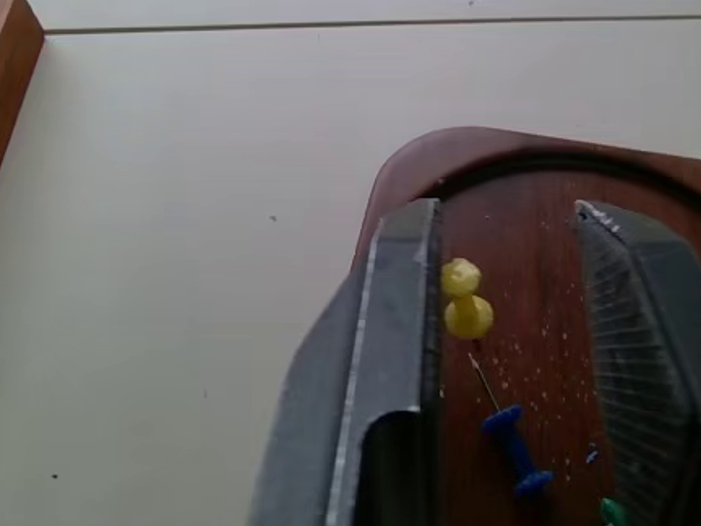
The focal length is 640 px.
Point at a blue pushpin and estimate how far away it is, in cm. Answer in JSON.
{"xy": [498, 424], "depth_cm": 11.6}
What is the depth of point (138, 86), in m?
0.175
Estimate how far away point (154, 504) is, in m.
0.115
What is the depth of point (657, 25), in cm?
20.0
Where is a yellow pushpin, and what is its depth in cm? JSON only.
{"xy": [469, 314], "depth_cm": 12.2}
